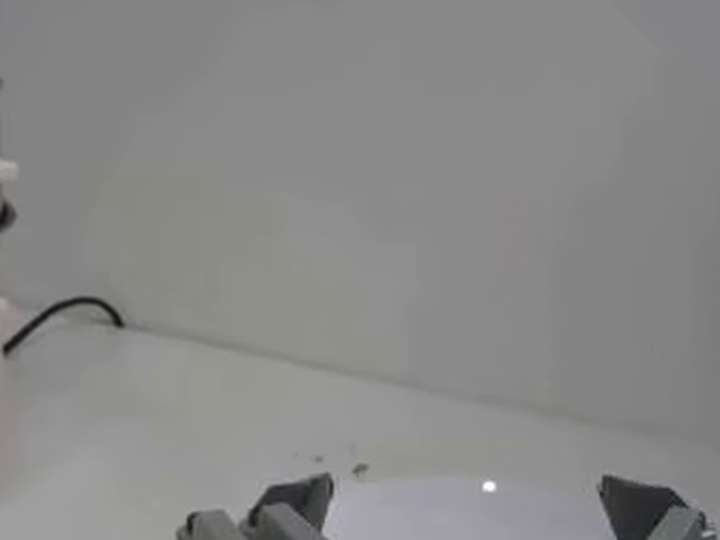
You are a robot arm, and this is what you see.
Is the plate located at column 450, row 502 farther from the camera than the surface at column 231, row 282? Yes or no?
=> No.
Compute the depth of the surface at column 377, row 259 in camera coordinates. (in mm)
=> 595 mm.
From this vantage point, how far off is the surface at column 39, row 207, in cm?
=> 68.3 cm.
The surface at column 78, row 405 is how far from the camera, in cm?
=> 51.9 cm.
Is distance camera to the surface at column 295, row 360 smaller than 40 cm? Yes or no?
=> No.
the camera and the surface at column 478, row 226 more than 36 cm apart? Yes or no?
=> Yes.
